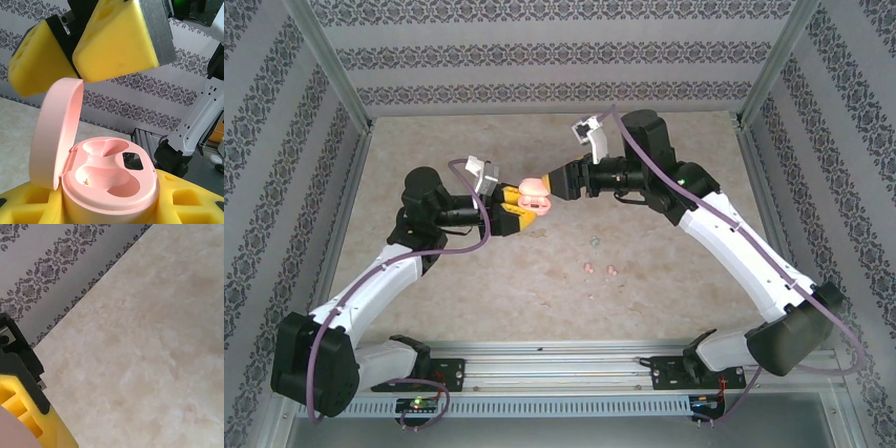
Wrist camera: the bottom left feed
Input: Which one's further back, the spot at pixel (x=223, y=418) or the spot at pixel (x=21, y=402)?
Output: The spot at pixel (x=223, y=418).
Input: How far off is the spot at pixel (x=58, y=425) from whoever took this picture? No need to be exact.
Output: 15 centimetres.
Input: what is distance of the spot at pixel (x=55, y=363) to the camera
No need to be exact.
Output: 65 centimetres.
Input: Work out how far the spot at pixel (x=80, y=258) is from the camera's viewpoint. No need to be exact.
Output: 76 centimetres.
Input: How far does the spot at pixel (x=195, y=278) lie from the point of view of this shot? No need to be exact.
Output: 58 centimetres.
Input: How far away does the spot at pixel (x=98, y=297) sit from the point where this was shot? No need to be exact.
Output: 70 centimetres.
Input: Please estimate how far the spot at pixel (x=21, y=402) lies from the spot at pixel (x=80, y=258). No need to be exact.
Output: 65 centimetres.
